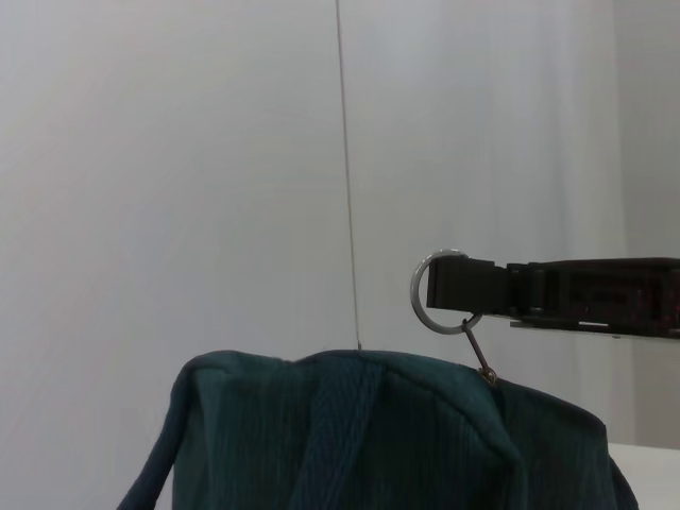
From where this photo was taken, how far away is the spot at pixel column 606, row 219? (in centimeters) Just the number. 135.3
What's the depth of the spot at pixel column 437, row 92 in this frame? (in centimeters) Just the number. 74.6
whether the spot at pixel column 137, row 184 is farther from the viewer than the spot at pixel column 492, row 37 No.
